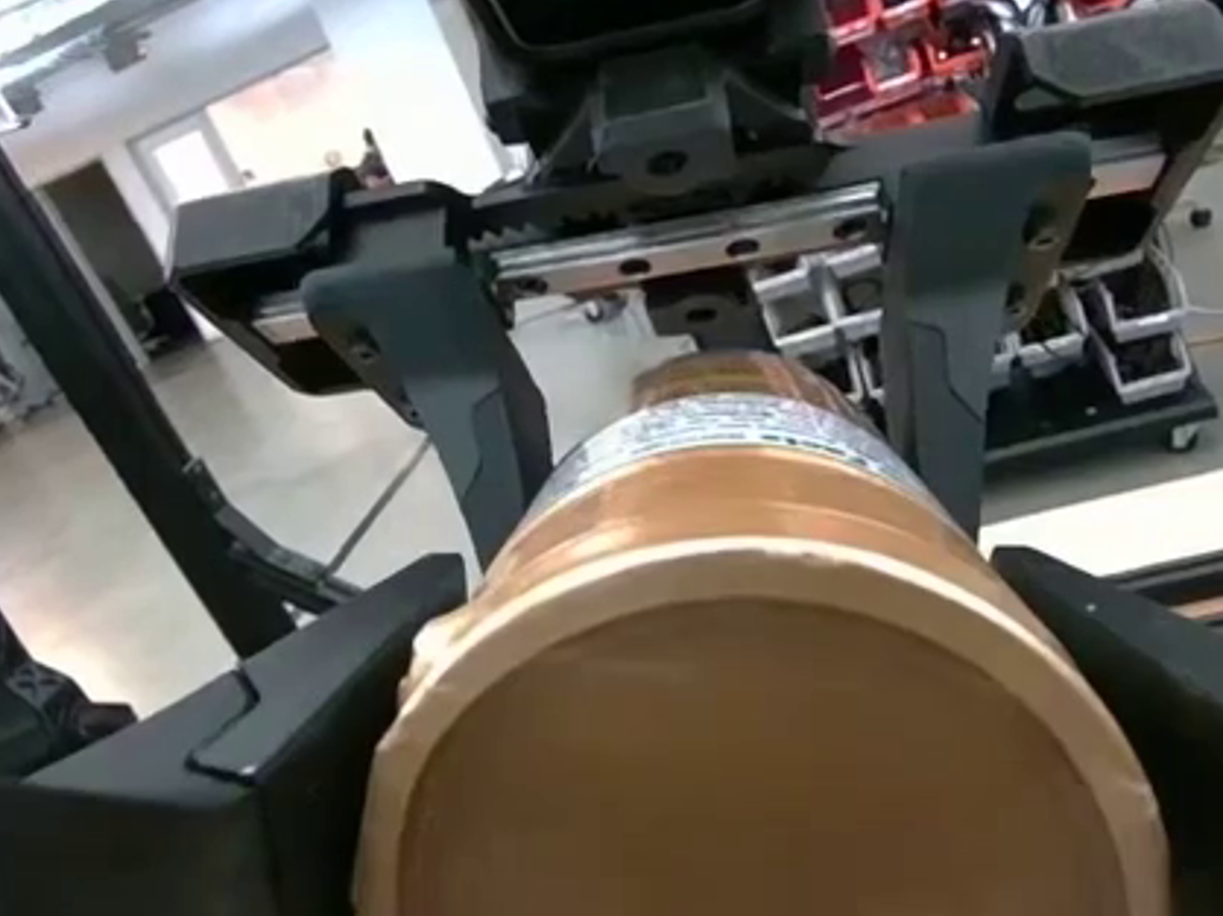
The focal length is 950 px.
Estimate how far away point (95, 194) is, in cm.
496.3
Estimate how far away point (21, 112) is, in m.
4.78
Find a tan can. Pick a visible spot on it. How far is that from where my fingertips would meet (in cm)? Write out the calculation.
Where the fingertips would meet: pixel (718, 589), depth ≈ 10.9 cm
Tan can: pixel (756, 741), depth ≈ 7.1 cm
Ahead = object depth - fingertip depth = 7.1 - 10.9 = -3.8 cm
Right of the fingertips ≈ -0.1 cm
Down from the fingertips ≈ 0.5 cm
Distance = √(ahead² + right² + down²) = √((-3.8)² + (-0.1)² + 0.5²) = 3.8 cm
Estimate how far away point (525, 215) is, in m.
0.17
